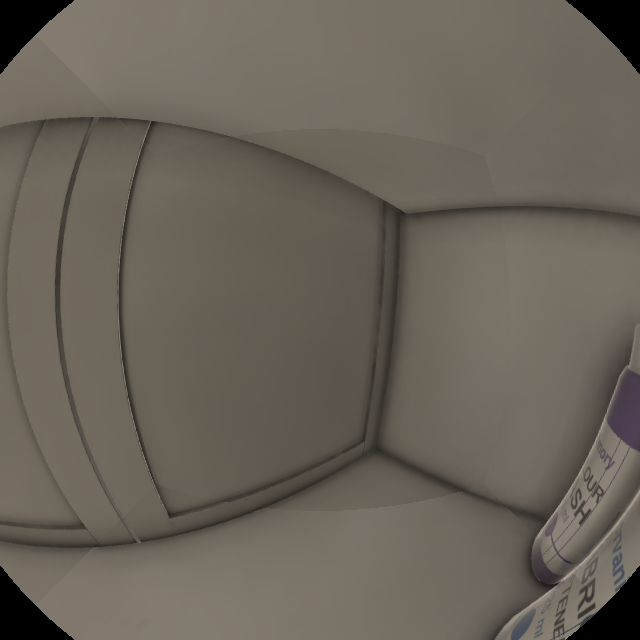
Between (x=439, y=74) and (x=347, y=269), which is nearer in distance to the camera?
(x=439, y=74)

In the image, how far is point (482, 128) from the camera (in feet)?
0.312

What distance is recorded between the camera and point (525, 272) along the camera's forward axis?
0.189 meters

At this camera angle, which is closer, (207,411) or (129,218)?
(129,218)

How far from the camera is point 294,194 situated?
0.205 metres

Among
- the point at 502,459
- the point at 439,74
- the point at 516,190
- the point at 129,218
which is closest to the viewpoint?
the point at 439,74

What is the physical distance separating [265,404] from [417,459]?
9.45 inches

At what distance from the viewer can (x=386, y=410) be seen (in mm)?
337

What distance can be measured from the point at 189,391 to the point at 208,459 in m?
0.072

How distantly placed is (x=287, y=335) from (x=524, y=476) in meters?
0.327

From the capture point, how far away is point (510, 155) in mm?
110

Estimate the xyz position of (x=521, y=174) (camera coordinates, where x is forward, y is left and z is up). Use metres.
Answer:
(0.127, -0.168, 0.122)

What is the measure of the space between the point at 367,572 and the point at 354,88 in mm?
364

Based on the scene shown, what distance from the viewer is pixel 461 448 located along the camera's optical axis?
24.4 centimetres

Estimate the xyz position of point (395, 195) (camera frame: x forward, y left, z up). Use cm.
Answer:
(24.1, -8.5, 14.1)

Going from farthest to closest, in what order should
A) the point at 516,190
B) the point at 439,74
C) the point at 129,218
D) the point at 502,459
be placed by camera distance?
the point at 502,459 → the point at 516,190 → the point at 129,218 → the point at 439,74

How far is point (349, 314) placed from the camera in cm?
27.4

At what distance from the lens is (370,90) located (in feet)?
0.291

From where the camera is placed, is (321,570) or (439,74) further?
(321,570)

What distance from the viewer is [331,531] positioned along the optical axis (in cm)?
19.0

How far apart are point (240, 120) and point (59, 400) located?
9.08 inches

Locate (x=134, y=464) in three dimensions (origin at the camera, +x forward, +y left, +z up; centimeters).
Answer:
(13.0, 14.9, -11.6)

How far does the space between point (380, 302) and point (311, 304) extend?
4.36 inches
